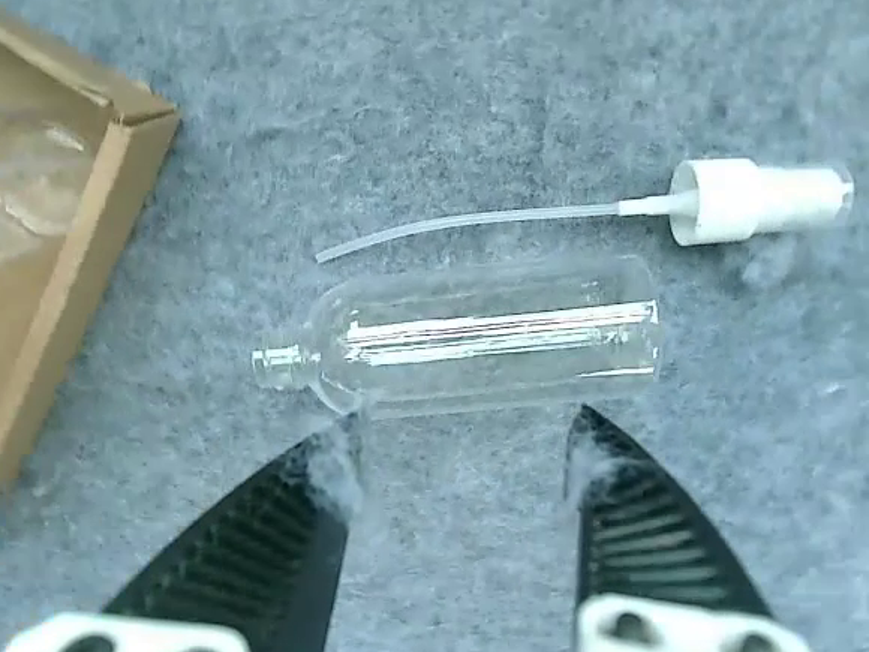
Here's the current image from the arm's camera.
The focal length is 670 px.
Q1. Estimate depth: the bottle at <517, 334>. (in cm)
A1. 21.4 centimeters

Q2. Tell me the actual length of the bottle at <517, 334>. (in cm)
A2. 13.0 centimeters

